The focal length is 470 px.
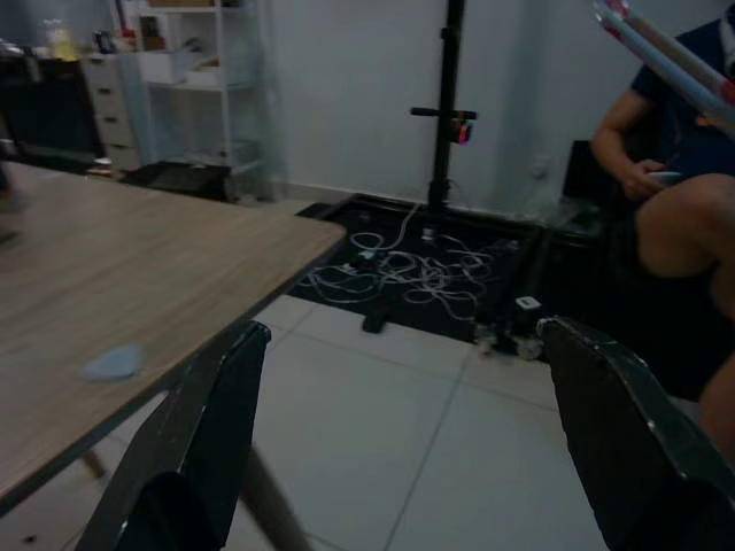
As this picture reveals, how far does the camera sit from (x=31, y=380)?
257 mm

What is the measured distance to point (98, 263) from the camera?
1.244 ft

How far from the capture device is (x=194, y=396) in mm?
75

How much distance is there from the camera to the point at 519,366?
127.9 centimetres

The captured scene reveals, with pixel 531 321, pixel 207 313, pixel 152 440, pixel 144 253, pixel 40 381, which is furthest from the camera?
pixel 531 321

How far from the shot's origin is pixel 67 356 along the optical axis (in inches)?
10.81

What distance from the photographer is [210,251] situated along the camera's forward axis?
1.300ft

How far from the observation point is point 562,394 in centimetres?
10.0

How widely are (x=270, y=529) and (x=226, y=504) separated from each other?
52.7 cm

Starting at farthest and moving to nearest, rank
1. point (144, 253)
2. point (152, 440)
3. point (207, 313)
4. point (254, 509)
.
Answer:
point (254, 509) → point (144, 253) → point (207, 313) → point (152, 440)

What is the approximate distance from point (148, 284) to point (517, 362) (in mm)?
1127

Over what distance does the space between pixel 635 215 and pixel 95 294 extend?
0.979 meters

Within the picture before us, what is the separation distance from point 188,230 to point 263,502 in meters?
0.303

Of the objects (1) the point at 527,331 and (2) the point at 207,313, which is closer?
(2) the point at 207,313

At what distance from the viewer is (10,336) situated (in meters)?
0.292

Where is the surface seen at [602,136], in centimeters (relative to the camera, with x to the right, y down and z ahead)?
(60.1, -36.1, 121.0)

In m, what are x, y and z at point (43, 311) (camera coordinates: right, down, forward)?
(-0.225, 0.026, 0.317)

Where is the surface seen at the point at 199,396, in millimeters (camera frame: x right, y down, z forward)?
(-28, 20, 75)

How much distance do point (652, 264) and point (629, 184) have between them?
217 mm

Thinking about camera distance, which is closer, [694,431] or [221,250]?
[694,431]

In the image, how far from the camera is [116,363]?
0.883 feet

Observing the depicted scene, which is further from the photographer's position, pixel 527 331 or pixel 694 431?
pixel 527 331

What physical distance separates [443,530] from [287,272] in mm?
740
